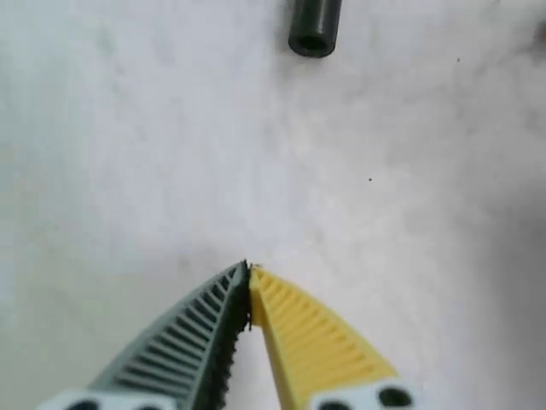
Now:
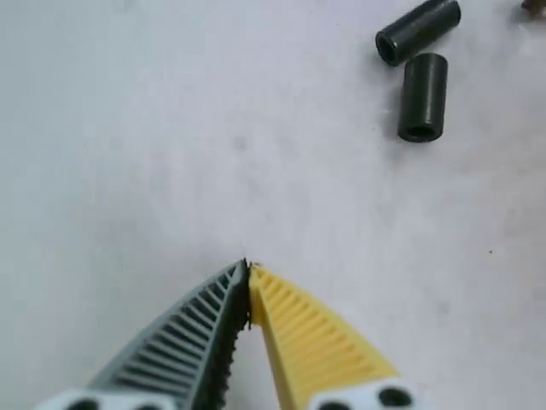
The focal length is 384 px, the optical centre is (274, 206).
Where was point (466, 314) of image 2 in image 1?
[335, 245]
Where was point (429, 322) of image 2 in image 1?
[300, 253]
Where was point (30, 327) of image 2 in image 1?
out of view
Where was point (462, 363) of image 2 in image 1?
[327, 292]
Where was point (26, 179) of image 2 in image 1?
out of view
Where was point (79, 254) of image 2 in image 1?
out of view
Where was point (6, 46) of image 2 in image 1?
out of view
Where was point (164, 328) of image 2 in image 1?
on the gripper
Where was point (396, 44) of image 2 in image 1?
out of view
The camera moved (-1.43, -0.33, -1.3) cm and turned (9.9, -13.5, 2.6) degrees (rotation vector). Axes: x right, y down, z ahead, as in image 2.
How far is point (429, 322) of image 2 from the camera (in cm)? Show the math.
Match in image 1: (300, 253)
Lens distortion: small
Without the rotation = (300, 253) rotated by (-9.9, 13.5, -2.6) degrees = (401, 323)
Shift in x = 401 - 429 = -28 px
Pixels from centre = 401 - 274 = 127 px
Depth = (focal length · move right - pixels from centre · move ahead) / shift = (384 · (-1.43) - 127 · (-1.3)) / (-28) = (-549.12 - (-165.1)) / (-28) = -384.02 / (-28) = 13.7 cm
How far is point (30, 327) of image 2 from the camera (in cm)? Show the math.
Match in image 1: out of view, so can't triangulate
Depth ≈ 20.5 cm
